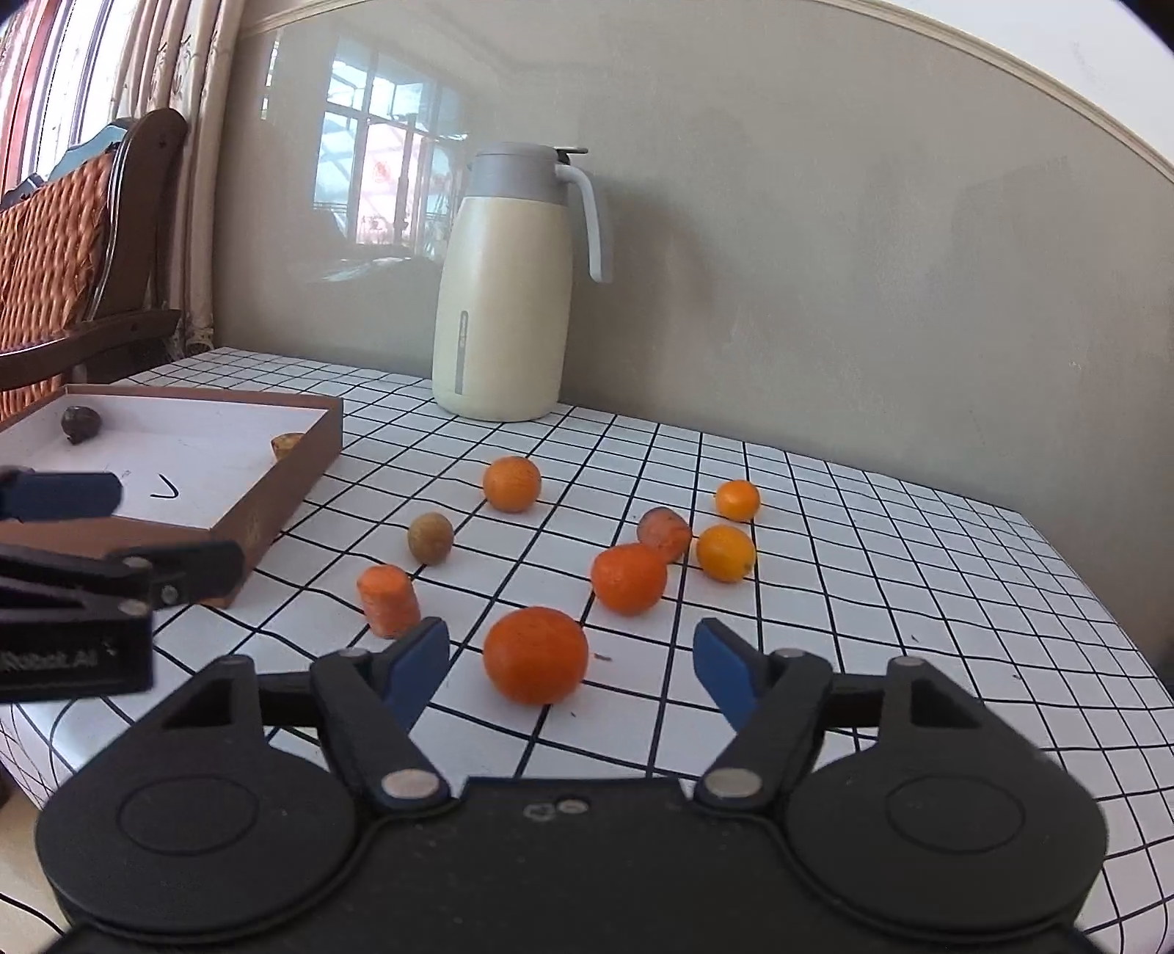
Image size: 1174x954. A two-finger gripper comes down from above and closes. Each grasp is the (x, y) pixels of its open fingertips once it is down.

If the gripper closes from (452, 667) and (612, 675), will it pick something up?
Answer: Yes

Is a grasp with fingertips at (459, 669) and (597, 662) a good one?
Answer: Yes

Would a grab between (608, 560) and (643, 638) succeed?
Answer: Yes

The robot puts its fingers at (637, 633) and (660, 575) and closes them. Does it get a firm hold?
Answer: Yes

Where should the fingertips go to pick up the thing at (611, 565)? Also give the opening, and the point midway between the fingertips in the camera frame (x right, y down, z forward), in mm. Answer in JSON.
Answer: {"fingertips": [[561, 592], [686, 596]], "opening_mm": 68, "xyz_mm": [28, 50, 285]}

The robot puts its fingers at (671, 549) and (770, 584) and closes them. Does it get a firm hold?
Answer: No

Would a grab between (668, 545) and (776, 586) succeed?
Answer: No

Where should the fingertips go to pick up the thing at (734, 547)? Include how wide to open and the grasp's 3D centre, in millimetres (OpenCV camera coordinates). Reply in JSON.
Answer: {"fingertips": [[708, 584], [758, 567]], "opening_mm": 44, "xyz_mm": [96, 46, 315]}

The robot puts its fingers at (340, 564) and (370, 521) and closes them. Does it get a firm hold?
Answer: No

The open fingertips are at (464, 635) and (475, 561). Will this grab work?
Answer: No

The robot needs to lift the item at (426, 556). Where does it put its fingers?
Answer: [[373, 546], [488, 558]]

